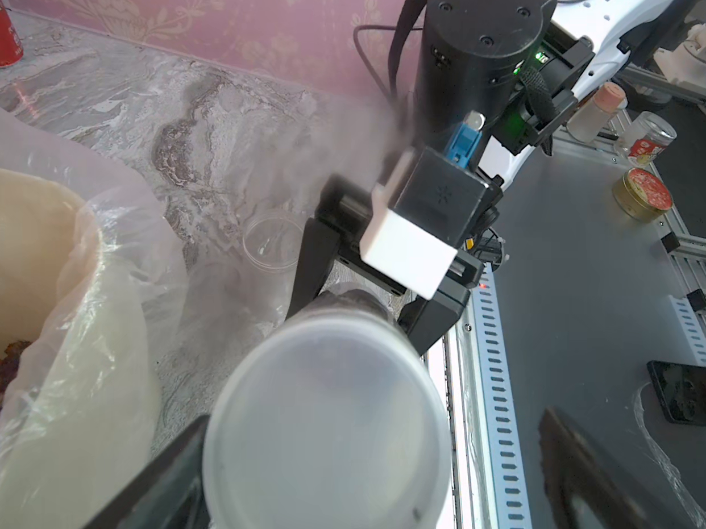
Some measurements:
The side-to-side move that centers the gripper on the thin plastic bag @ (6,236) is 8.0in to the left.
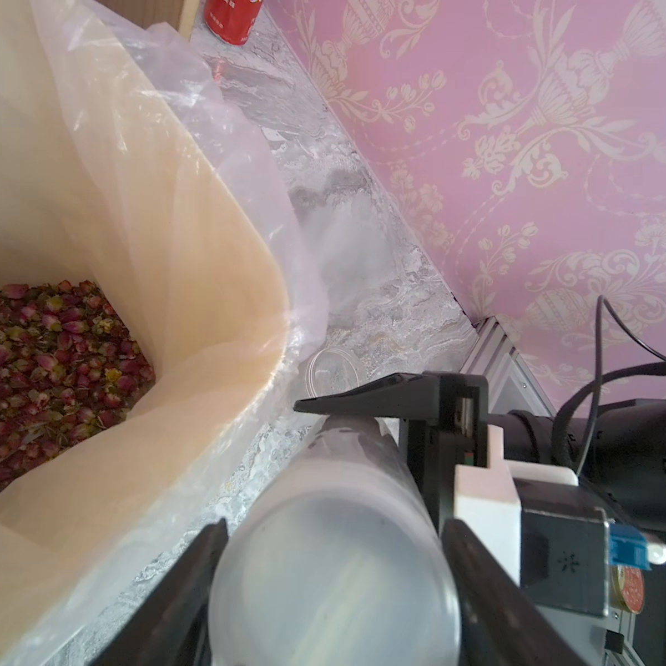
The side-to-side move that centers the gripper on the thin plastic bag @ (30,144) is 6.9in to the left.
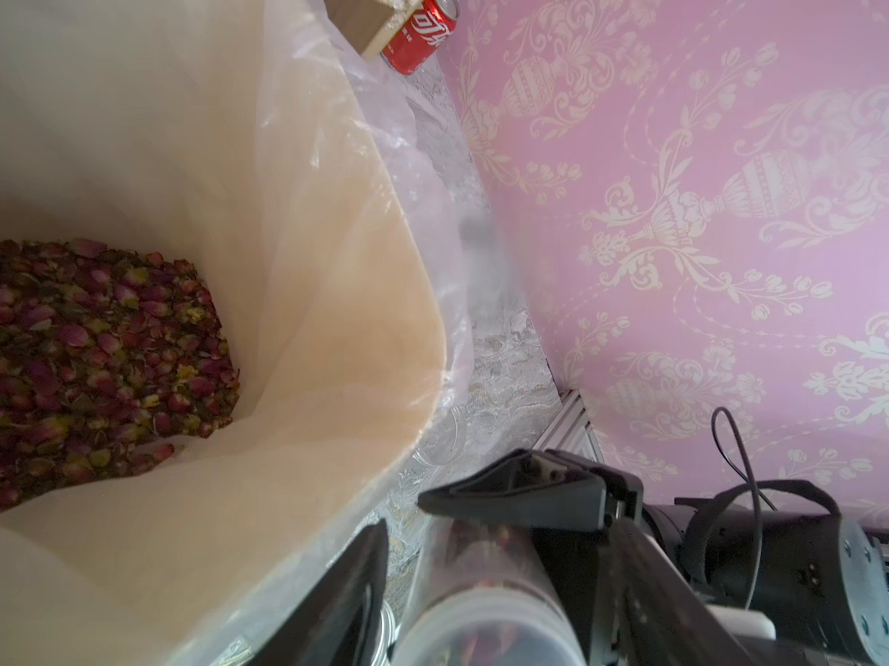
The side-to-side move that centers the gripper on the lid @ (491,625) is 0.1in to the left.
